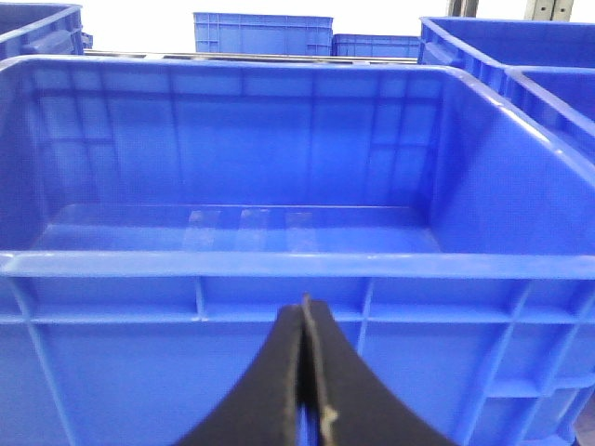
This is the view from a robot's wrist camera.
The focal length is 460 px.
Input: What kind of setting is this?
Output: It looks like a storage area with several plastic bins placed close together.
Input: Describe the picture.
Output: A dark gripper points toward an empty blue plastic bin, with more blue bins beside and behind it.
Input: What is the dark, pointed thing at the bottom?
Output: It appears to be the gripper that the camera is mounted on.
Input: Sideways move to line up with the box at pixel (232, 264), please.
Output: left by 0.027 m
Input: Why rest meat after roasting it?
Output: Resting lets the juices settle back into the meat, so it stays moist when cut.
